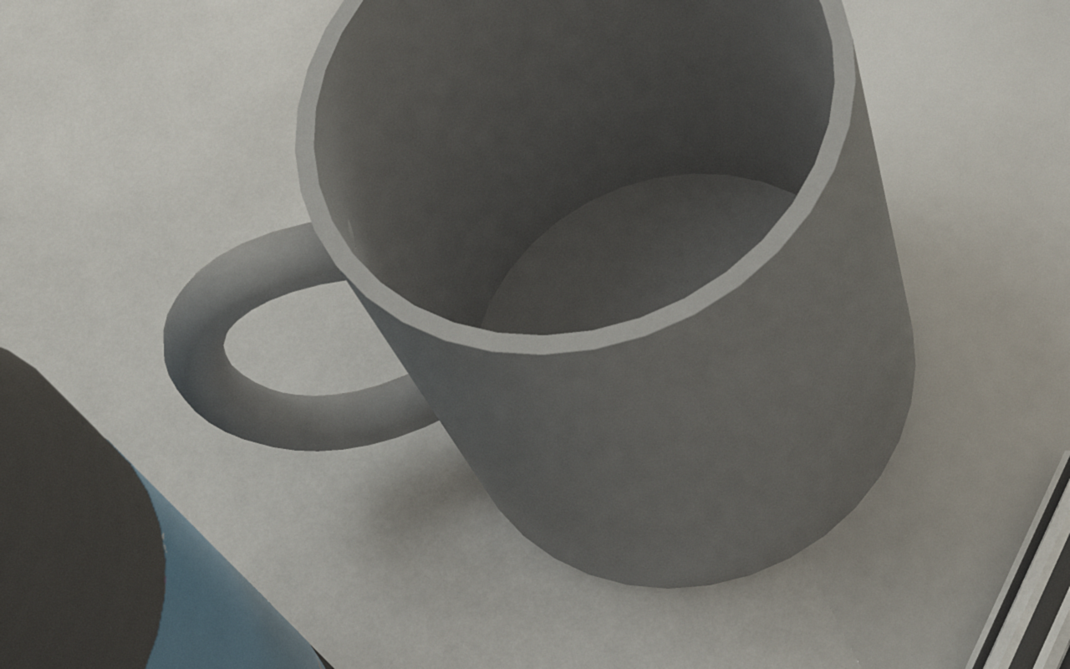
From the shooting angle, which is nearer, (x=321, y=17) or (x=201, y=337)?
(x=201, y=337)

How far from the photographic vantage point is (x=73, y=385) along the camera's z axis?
1.491ft

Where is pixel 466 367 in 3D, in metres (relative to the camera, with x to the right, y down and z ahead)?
(-0.010, 0.005, 0.334)

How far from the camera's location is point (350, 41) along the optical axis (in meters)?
0.359

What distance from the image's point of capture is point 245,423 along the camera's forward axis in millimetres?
390

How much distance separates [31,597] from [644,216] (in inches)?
7.57

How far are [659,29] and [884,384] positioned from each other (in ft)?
0.235

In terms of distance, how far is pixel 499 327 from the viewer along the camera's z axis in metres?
0.432

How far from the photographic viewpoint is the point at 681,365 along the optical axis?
0.330 metres

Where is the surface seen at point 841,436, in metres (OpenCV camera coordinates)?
(0.051, 0.017, 0.379)

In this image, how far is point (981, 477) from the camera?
40.1cm

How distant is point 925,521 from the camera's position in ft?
1.311

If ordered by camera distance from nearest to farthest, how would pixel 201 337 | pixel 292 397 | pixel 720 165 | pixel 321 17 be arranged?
pixel 201 337 < pixel 292 397 < pixel 720 165 < pixel 321 17

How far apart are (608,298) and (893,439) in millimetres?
61

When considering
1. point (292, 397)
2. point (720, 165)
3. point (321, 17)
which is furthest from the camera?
point (321, 17)

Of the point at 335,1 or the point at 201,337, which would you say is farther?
the point at 335,1

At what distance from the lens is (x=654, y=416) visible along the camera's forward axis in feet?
1.122

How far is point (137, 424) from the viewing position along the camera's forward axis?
1.467 feet

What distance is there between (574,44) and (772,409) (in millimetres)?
81

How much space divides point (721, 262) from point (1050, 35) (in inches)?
3.05

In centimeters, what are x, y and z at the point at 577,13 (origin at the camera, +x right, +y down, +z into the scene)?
(0.7, -5.5, 38.9)

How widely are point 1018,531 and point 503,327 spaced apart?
10.3 centimetres
